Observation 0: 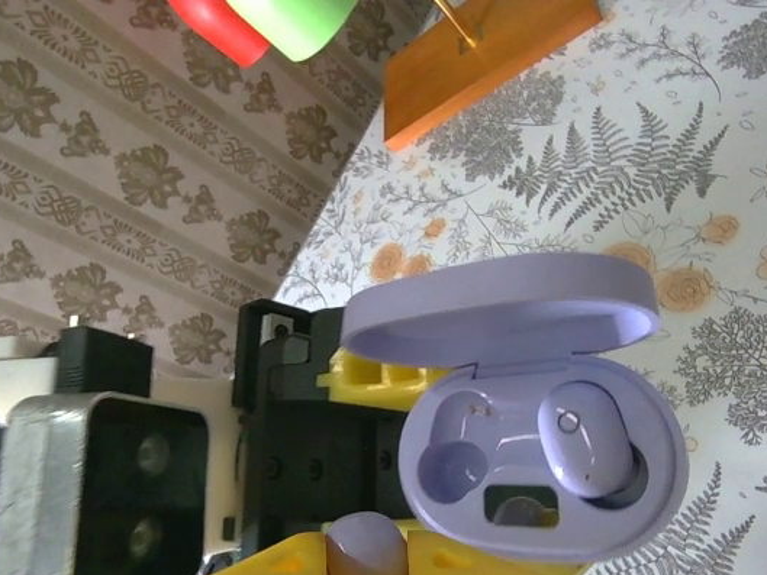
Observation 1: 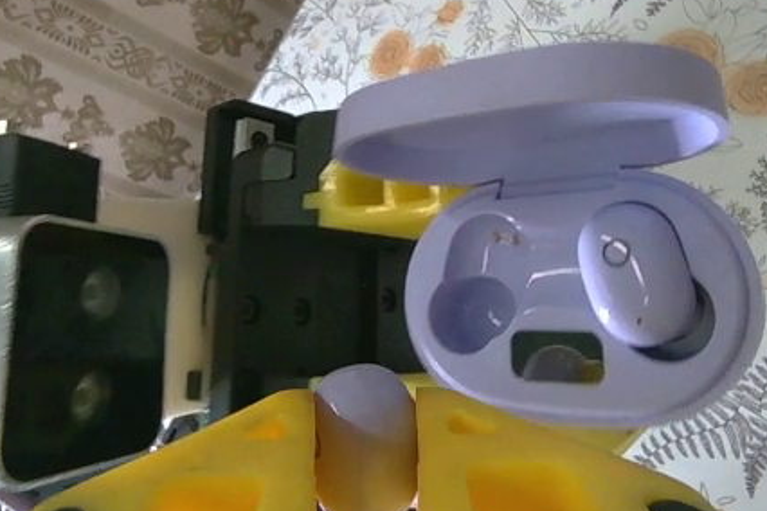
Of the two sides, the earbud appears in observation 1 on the right.
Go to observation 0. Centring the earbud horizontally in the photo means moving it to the left.
